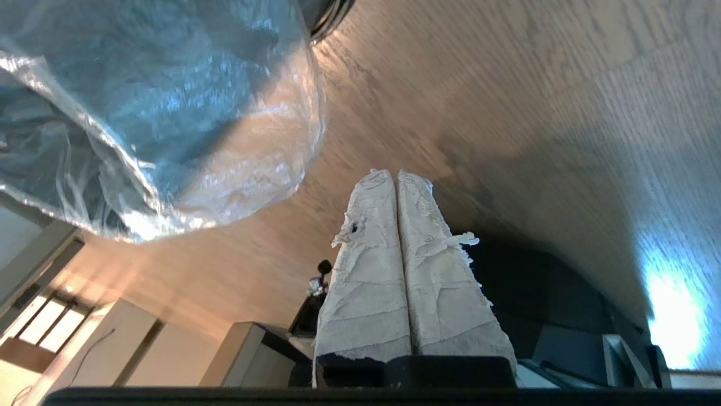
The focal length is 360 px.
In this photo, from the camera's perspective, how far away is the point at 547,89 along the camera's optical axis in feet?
1.337

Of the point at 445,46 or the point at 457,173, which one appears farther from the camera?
the point at 457,173

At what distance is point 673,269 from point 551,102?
35.2 cm

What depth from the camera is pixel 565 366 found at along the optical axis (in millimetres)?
461

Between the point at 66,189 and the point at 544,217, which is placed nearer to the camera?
the point at 66,189

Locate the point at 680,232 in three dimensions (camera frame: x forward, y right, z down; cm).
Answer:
(48.8, 43.0, 3.8)

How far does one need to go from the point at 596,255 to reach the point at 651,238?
81mm

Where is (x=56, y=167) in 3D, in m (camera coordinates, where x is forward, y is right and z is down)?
(0.273, -0.232, -0.027)

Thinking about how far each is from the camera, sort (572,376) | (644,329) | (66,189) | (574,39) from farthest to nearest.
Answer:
(644,329) → (572,376) → (574,39) → (66,189)

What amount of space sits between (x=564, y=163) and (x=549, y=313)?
20.3 cm

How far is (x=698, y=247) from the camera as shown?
0.497 metres

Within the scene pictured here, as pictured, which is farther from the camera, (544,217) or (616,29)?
(544,217)

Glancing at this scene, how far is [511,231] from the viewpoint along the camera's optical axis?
60.5cm

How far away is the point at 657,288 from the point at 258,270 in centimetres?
94.4

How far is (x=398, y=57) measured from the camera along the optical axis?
44.1cm

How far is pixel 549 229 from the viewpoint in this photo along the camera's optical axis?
0.571m

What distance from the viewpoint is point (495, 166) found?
513 millimetres

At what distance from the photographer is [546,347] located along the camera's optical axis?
45.4 centimetres

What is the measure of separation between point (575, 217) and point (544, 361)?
217 millimetres

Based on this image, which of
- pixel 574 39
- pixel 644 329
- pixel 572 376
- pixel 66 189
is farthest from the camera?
pixel 644 329

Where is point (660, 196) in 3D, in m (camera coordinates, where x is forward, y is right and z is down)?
(0.461, 0.381, -0.009)

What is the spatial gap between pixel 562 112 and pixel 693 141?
0.139 meters

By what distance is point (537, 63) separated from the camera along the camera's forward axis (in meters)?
0.391
